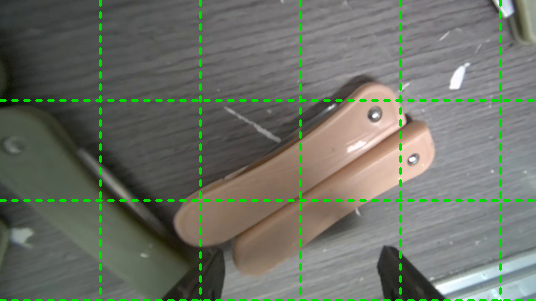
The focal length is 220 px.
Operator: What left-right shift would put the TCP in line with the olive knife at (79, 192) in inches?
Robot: 3.1 inches left
